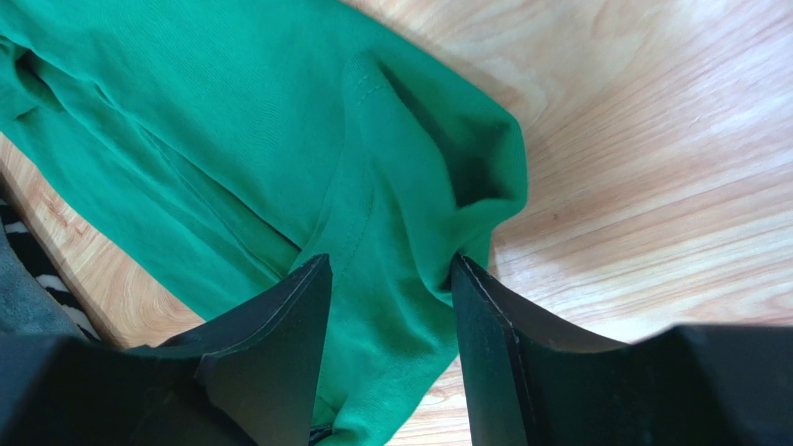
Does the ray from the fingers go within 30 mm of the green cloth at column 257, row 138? no
